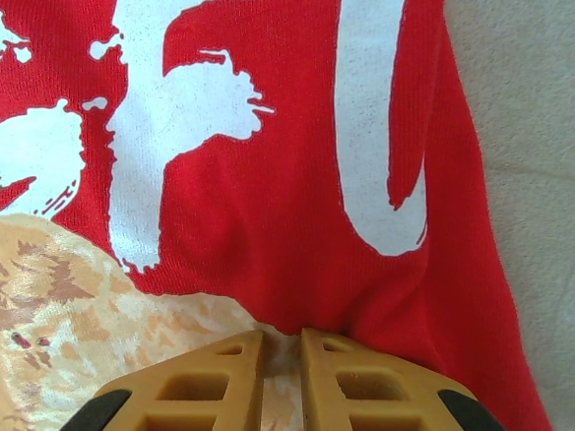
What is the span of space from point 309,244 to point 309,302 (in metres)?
0.013

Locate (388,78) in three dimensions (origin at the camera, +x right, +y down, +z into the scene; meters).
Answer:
(0.016, -0.022, 0.061)

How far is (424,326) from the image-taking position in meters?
0.075

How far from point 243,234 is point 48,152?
0.140ft

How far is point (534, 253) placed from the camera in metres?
0.074

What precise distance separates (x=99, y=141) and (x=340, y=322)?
0.193 feet

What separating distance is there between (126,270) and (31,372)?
0.124 ft

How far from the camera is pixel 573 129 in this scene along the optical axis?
0.217 feet

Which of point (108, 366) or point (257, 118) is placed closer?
point (257, 118)

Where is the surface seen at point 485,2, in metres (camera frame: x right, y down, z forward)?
(0.034, -0.036, 0.065)

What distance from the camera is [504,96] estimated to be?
0.223 ft

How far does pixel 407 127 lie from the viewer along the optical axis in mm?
61

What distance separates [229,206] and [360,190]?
0.078 ft

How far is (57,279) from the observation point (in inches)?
3.19

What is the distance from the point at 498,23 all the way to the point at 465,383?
6.9 centimetres

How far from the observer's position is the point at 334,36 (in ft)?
0.203

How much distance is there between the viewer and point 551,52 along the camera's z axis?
64 mm

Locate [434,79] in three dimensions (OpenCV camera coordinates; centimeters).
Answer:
(2.4, -2.2, 6.3)

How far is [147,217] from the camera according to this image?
74 mm

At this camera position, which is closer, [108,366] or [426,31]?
[426,31]
